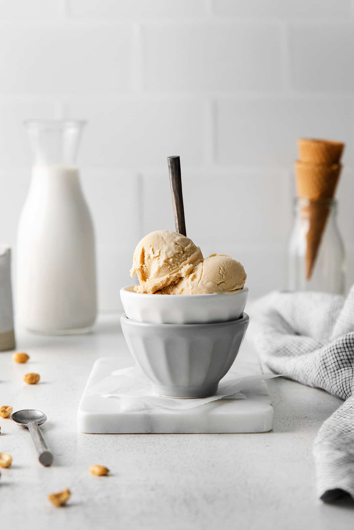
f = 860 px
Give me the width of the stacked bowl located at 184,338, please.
Somewhere near 9.8 centimetres.
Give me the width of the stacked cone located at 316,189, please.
Somewhere near 5.0 centimetres.
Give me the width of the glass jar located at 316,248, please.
Somewhere near 7.1 centimetres.
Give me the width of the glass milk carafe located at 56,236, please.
Somewhere near 9.0 centimetres.
